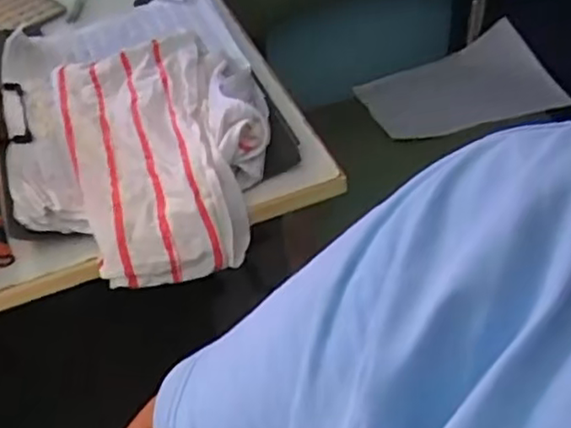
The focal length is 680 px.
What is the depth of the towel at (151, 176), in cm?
57.9
